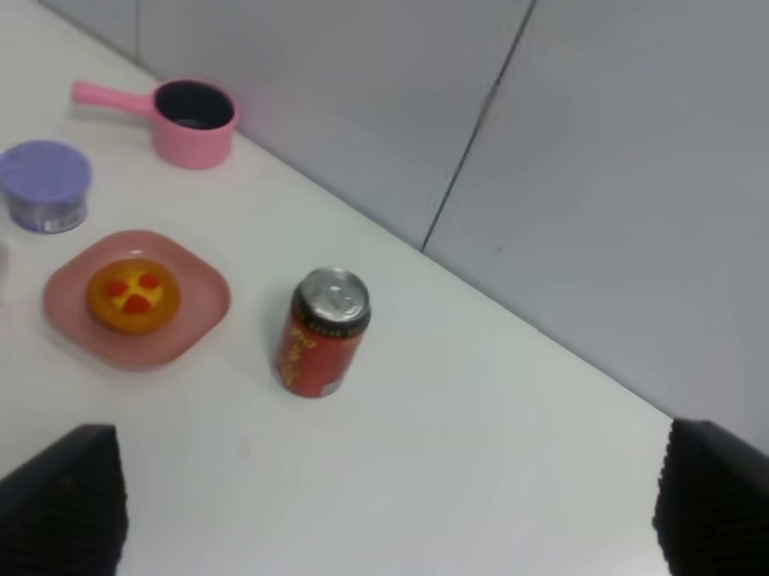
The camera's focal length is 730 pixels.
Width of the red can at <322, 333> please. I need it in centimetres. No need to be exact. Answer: 6 cm.
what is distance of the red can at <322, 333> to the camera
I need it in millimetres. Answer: 557 mm.
